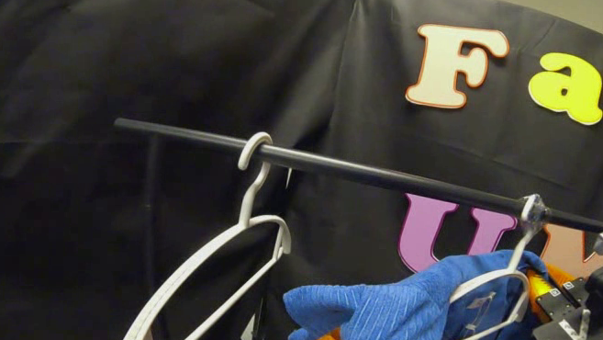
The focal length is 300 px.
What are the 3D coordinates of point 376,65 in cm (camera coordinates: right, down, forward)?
(20.5, -34.8, 78.2)

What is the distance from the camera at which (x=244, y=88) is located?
2.143ft

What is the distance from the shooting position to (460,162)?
0.654m

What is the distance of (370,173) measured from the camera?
0.221 m

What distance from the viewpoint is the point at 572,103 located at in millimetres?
493

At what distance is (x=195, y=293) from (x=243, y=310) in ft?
0.777

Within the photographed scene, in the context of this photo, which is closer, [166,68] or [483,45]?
[166,68]

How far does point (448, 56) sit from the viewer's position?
663 mm

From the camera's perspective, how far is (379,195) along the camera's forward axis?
2.465ft

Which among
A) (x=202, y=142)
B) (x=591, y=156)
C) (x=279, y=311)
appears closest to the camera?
(x=202, y=142)

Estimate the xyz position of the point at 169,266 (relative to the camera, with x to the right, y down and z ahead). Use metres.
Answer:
(-0.305, 0.230, 0.578)

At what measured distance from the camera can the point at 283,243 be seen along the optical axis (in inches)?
16.72

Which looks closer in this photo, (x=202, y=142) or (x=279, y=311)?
(x=202, y=142)

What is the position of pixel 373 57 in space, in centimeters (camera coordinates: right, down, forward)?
(19.6, -38.2, 78.9)

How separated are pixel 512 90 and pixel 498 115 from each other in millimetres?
90

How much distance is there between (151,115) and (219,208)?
301 mm

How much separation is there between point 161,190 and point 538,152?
0.869 meters

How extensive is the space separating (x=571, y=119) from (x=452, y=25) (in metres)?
0.441

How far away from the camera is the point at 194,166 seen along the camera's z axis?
0.604m

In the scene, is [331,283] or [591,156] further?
[331,283]

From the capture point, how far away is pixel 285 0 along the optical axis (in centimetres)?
64.9

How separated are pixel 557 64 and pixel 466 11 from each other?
1.029 feet

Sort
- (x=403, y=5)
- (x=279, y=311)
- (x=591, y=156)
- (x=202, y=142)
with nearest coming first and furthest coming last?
(x=202, y=142)
(x=591, y=156)
(x=403, y=5)
(x=279, y=311)
